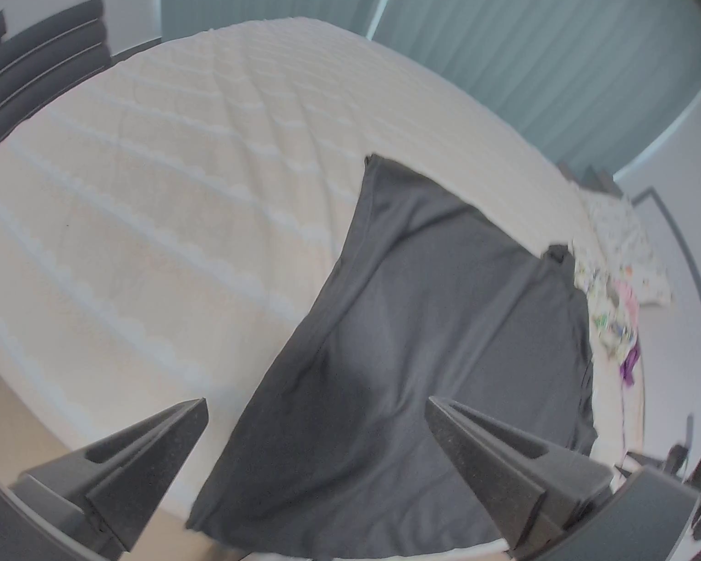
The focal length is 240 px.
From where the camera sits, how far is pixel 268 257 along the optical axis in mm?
193

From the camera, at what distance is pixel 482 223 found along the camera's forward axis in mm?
344

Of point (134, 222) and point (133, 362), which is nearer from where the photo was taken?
point (133, 362)

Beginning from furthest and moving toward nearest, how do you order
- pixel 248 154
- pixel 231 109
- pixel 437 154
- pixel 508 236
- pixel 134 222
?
1. pixel 437 154
2. pixel 508 236
3. pixel 231 109
4. pixel 248 154
5. pixel 134 222

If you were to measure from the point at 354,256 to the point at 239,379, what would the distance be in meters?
0.140

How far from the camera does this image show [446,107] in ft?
1.958

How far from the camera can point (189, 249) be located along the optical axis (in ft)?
0.549

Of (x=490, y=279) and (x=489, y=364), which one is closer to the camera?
(x=489, y=364)

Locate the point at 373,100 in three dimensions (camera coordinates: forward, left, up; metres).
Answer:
(0.417, -0.057, 0.363)

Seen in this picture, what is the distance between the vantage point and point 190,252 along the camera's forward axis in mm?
167

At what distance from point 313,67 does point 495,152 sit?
1.715 ft

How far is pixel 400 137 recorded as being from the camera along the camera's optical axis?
374mm

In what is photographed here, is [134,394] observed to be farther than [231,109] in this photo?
No

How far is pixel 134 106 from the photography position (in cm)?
20.5

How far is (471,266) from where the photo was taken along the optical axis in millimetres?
288

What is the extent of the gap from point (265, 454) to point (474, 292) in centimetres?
26.9

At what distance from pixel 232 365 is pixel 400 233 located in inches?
8.03

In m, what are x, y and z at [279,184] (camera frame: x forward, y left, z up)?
(0.229, 0.071, 0.101)

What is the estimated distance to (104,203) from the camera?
14.6 cm

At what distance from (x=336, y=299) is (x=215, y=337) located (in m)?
0.098

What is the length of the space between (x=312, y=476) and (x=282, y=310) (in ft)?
0.407

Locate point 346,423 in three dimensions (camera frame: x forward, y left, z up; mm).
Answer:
(155, 1, -103)

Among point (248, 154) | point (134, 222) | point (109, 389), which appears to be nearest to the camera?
point (109, 389)
